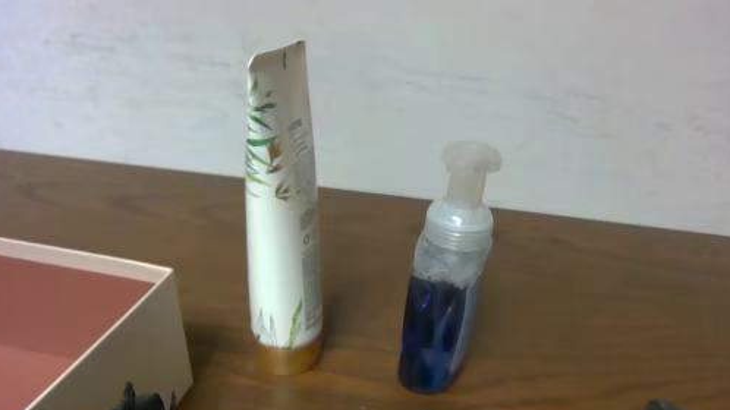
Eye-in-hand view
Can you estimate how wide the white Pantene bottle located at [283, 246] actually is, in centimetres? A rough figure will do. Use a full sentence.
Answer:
The span of the white Pantene bottle located at [283, 246] from edge to edge is 4cm.
